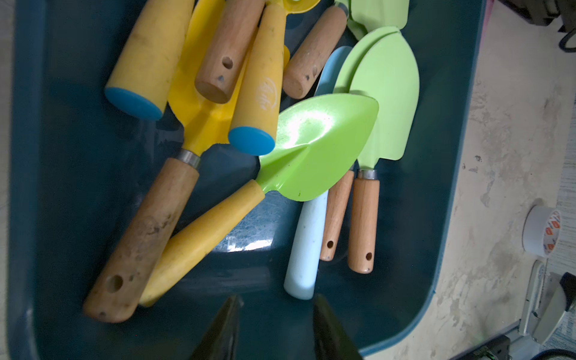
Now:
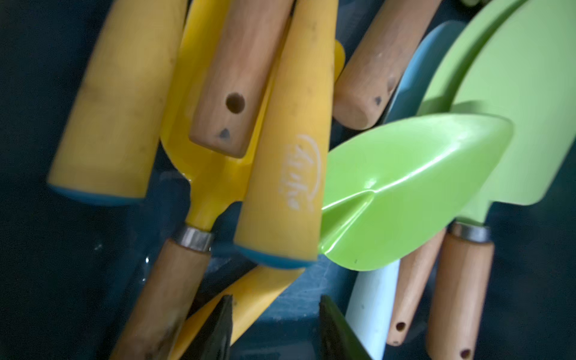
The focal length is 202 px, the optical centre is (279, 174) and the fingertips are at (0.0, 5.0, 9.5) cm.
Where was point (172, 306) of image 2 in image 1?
[174, 198]
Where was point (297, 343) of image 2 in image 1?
[257, 268]
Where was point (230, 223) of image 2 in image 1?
[210, 164]
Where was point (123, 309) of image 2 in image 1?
[121, 221]
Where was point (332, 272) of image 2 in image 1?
[284, 211]
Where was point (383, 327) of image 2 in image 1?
[318, 239]
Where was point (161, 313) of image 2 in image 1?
[165, 202]
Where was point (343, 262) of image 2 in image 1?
[291, 196]
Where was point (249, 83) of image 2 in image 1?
[235, 54]
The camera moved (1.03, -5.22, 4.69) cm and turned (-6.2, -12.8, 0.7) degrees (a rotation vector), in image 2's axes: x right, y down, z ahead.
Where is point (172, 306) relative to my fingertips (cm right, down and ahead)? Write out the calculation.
In image 1: (174, 198)
Lens distortion: small
With the camera's turn undone = (174, 198) rotated by (6.2, 12.8, -0.7) degrees = (227, 176)
Shift in y = 176 - 306 = -130 px
Pixels from centre = 176 - 174 = 2 px
Depth = (focal length * move down - pixels from centre * move ahead) / shift = (202 * (-5.22) - 2 * 4.69) / (-130) = (-1054.44 - 9.38) / (-130) = -1063.82 / (-130) = 8.2 cm
Right of the camera ≈ -4.3 cm
Down from the camera ≈ 5.0 cm
From the fingertips = (right, down, depth) - fingertips = (-4.3, 5.0, 8.2) - (0.0, 5.0, 9.5) = (-4.3, 0.0, -1.3) cm
Between the fingers? maybe
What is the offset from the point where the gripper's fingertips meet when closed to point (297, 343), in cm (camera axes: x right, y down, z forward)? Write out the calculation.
In image 1: (257, 268)
Lens distortion: small
With the camera's turn undone = (257, 268) rotated by (6.2, 12.8, -0.7) degrees = (303, 243)
Shift in y = 243 - 343 = -100 px
Pixels from centre = 243 - 174 = 69 px
Depth = (focal length * move down - pixels from centre * move ahead) / shift = (202 * (-5.22) - 69 * 4.69) / (-100) = (-1054.44 - 323.61) / (-100) = -1378.05 / (-100) = 13.8 cm
Right of the camera ≈ 1.3 cm
Down from the camera ≈ 10.9 cm
From the fingertips = (right, down, depth) - fingertips = (1.3, 10.9, 13.8) - (0.0, 5.0, 9.5) = (1.3, 5.9, 4.3) cm
Between the fingers? no
